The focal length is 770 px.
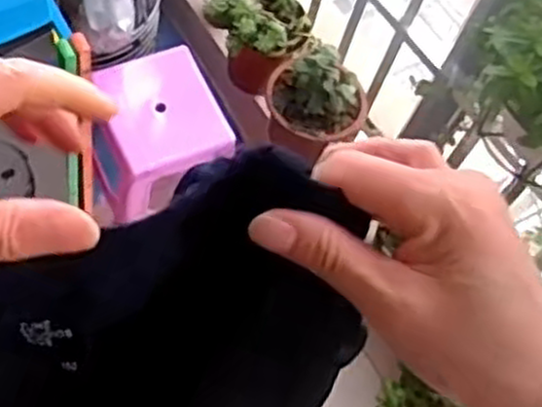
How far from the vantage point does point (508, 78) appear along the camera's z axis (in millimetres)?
828

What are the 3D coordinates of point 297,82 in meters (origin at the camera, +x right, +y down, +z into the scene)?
(0.045, -0.218, 1.373)

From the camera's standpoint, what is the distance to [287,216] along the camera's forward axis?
29.1 cm

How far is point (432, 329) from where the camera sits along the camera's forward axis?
281 millimetres

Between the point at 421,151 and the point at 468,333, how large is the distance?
0.094 meters

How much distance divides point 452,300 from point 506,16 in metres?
0.711

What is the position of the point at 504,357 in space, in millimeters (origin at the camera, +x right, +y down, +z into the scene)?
(78, 51, 279)

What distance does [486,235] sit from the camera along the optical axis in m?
0.277

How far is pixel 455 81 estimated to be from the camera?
1235 millimetres

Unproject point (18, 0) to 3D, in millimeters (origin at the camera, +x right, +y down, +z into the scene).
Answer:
(-262, -210, 756)

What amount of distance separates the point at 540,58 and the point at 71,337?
2.133 feet

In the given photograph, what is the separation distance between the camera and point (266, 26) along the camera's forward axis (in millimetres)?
1435

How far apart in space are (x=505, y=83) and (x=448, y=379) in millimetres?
604

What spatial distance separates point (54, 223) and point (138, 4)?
4.180 feet

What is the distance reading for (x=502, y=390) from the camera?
0.925ft

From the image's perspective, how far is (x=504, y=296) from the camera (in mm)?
276

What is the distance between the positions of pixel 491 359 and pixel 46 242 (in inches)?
6.19

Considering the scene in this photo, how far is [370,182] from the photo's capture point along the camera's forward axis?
0.286m
